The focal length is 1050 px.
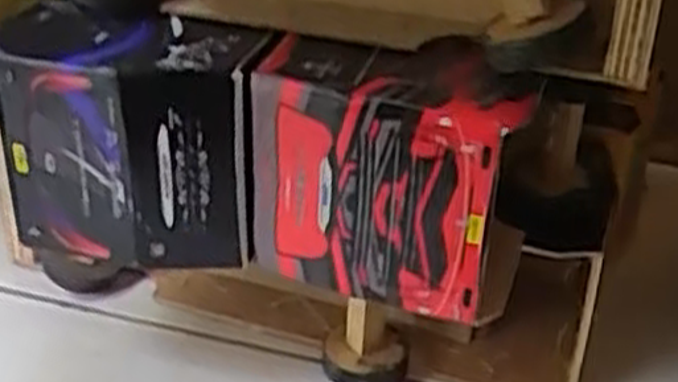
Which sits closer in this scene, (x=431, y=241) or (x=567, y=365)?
(x=431, y=241)

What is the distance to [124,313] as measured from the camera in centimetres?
79.6

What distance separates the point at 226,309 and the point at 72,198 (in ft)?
0.689

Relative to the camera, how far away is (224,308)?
2.614 feet

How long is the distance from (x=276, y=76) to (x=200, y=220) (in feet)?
0.351

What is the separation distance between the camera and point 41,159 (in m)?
0.607

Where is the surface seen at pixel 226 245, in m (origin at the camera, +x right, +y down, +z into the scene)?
(-0.066, 0.032, 0.620)

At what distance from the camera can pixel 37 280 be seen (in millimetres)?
814

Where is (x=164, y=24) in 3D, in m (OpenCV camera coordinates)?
(-0.102, -0.098, 0.618)

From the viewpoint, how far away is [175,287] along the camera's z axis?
828 millimetres

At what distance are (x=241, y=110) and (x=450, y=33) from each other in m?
0.133

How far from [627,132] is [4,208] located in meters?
0.494

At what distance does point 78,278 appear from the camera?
80.7cm

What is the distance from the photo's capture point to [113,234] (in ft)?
2.039

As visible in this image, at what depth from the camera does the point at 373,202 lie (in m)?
0.574

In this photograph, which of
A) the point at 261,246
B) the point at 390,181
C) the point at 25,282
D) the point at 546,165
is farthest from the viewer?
the point at 25,282

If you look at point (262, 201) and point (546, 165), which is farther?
point (546, 165)

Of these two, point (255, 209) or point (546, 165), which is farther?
point (546, 165)

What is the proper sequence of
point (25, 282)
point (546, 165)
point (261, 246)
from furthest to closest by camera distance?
point (25, 282), point (546, 165), point (261, 246)

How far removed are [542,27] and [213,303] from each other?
37.1cm

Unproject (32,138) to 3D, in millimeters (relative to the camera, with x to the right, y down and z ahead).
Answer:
(-173, -30, 602)

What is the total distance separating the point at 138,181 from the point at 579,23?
26.0 centimetres

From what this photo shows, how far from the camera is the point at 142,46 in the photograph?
1.940 feet
